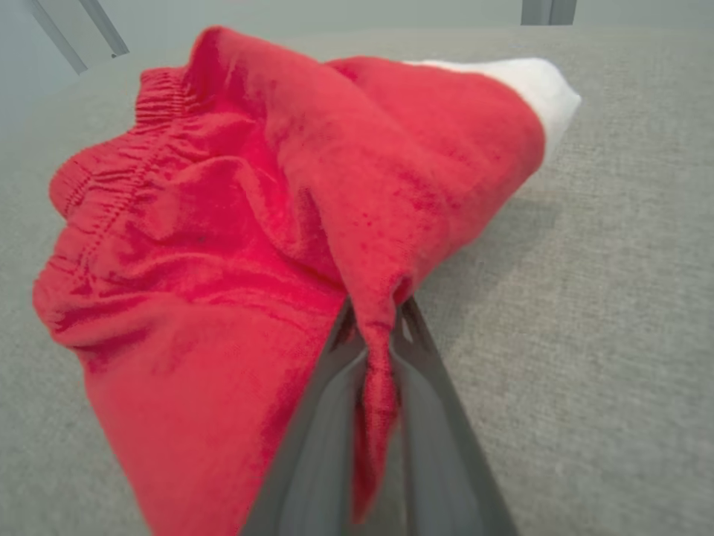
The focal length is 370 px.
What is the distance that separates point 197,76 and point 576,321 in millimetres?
160

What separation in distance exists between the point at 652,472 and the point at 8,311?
0.871ft

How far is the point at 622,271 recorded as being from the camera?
0.380 ft

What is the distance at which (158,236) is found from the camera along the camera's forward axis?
0.409 feet

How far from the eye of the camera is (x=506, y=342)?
11.2 centimetres

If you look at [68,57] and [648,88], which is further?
[68,57]

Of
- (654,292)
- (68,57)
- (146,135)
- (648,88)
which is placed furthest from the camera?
(68,57)

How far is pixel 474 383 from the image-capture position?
107 mm

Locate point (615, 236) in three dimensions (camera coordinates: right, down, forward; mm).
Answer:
(89, -11, 124)

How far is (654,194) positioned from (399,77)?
4.06 inches

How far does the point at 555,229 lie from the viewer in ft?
0.430

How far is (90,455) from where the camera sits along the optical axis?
12.5 centimetres

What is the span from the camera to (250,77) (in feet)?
0.417

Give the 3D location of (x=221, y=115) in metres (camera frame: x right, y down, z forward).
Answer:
(-0.052, -0.058, 0.140)

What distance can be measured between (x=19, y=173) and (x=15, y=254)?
0.375ft

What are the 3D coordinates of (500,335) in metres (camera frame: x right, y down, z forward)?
(0.044, 0.021, 0.113)

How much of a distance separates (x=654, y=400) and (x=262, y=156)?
0.144 metres

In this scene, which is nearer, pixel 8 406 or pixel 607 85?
pixel 8 406

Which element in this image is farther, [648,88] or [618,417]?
[648,88]

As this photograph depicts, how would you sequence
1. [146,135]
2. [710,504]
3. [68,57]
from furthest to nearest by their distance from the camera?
[68,57] → [146,135] → [710,504]

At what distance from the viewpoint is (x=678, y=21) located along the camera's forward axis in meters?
0.425

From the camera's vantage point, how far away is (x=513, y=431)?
9.8 centimetres

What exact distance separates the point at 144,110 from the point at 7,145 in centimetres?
31.4
